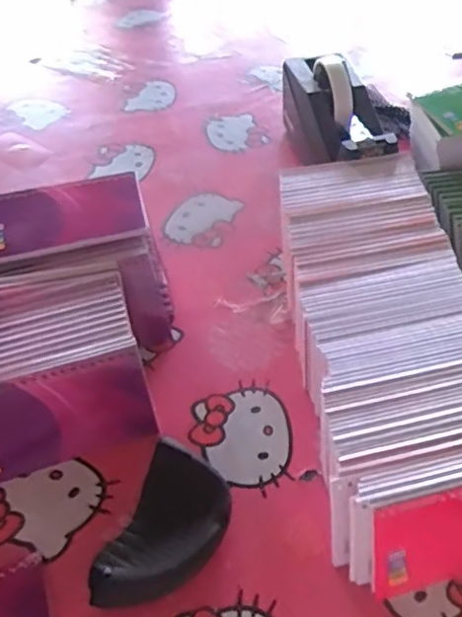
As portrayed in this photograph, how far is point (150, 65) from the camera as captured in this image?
862mm

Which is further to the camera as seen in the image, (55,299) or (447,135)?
(447,135)

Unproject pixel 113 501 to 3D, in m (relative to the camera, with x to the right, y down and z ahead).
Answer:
(-0.079, 0.131, 0.442)

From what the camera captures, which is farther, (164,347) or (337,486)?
(164,347)

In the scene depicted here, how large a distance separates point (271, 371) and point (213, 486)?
11.4 centimetres

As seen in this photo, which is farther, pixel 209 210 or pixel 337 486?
pixel 209 210

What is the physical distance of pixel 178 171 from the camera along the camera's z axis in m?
0.690

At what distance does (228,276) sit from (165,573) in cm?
26.1

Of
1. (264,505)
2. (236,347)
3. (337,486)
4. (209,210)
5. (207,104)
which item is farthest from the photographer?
(207,104)

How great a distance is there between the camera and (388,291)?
1.446 ft

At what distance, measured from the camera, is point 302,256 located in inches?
18.45

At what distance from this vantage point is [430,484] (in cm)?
35.5

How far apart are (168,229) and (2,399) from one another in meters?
0.249

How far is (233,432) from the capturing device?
0.469m

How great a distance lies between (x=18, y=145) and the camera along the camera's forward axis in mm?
728

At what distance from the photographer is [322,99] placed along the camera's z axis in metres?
0.606

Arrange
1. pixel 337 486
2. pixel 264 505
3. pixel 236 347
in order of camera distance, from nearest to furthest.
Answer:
1. pixel 337 486
2. pixel 264 505
3. pixel 236 347

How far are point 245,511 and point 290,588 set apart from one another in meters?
0.057

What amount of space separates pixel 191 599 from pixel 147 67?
705mm

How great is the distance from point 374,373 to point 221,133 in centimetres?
42.7

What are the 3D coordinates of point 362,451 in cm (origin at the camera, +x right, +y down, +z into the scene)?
(8.2, 8.7, 36.9)

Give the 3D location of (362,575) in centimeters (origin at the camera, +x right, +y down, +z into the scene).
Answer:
(8.6, 16.8, 38.9)

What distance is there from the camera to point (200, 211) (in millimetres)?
636
